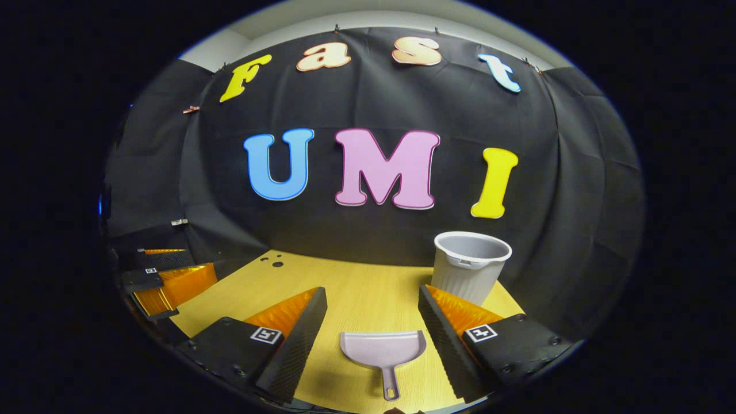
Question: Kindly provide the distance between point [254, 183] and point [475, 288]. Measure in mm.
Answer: 928

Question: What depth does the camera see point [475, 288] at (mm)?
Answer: 376

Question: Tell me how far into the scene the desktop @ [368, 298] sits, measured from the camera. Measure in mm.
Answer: 550

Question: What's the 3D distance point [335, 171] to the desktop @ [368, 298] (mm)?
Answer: 524

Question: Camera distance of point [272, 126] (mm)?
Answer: 626

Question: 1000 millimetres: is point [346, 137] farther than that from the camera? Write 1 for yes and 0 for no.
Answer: 0

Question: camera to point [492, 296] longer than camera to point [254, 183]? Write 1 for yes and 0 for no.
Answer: 0

